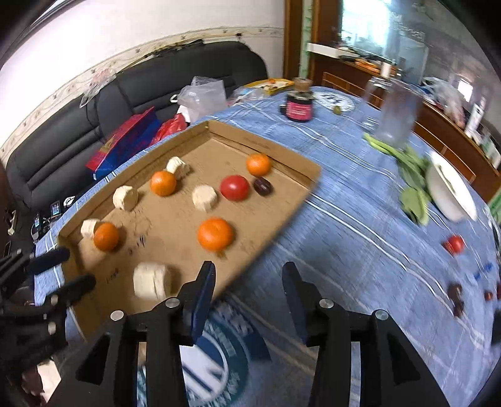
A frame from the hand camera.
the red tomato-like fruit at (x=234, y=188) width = 3.4 centimetres
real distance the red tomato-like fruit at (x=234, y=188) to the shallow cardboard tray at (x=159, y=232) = 9.9 centimetres
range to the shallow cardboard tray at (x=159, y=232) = 20.2 centimetres
